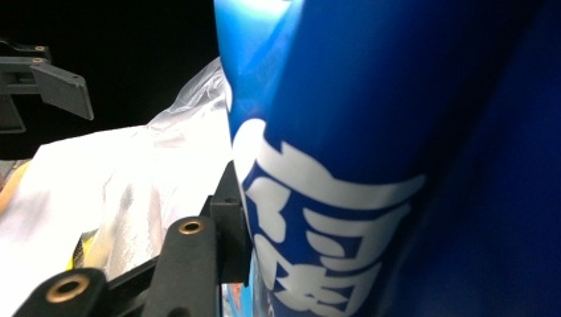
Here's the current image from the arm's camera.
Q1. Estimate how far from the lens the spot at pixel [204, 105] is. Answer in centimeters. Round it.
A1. 19 centimeters, roughly.

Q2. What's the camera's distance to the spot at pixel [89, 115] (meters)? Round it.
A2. It's about 0.18 meters away.

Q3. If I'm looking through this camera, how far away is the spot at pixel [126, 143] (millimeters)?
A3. Close to 304 millimeters.

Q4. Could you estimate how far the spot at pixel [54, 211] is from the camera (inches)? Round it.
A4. It's about 9 inches away.

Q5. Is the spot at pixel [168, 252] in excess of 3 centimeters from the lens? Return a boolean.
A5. true

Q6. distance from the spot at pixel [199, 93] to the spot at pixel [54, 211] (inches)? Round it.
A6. Around 6 inches, point to point.

